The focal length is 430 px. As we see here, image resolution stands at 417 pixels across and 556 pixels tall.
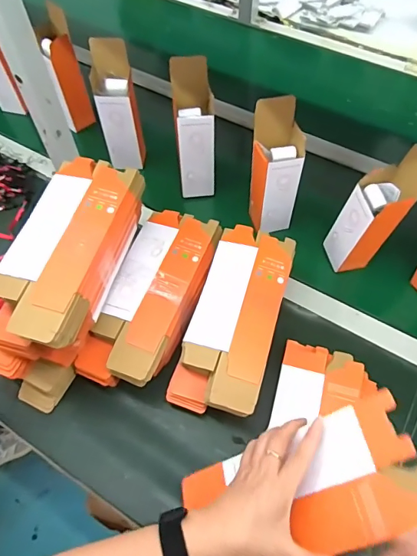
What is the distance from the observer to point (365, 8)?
1154 mm

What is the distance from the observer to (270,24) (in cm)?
117.4

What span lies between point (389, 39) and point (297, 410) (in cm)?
99.2

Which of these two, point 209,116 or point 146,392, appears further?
point 209,116

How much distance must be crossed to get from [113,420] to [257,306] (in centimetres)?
27.0

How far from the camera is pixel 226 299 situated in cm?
63.4

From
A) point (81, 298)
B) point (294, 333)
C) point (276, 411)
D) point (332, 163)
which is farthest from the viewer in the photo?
point (332, 163)

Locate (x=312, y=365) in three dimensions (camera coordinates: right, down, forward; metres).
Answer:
(0.154, 0.130, 0.643)

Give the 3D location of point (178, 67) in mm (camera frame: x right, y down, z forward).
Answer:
(-48, -346, 711)

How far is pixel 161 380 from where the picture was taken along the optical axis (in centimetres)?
65.8

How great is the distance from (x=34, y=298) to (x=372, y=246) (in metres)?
0.502

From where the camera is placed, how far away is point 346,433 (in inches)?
16.64

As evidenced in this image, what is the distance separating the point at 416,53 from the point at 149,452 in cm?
111.3

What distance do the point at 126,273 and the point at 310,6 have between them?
0.976 metres

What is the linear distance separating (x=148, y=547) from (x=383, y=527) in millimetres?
204

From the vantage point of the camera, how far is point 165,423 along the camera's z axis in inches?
25.05

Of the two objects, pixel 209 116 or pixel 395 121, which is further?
pixel 395 121

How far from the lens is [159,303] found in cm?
62.8

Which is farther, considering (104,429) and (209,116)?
(209,116)

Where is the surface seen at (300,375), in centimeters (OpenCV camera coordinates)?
(13.5, 14.4, 63.8)

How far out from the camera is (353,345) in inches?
26.65

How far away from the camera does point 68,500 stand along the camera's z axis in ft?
3.986

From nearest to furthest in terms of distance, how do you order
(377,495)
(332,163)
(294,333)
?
(377,495), (294,333), (332,163)
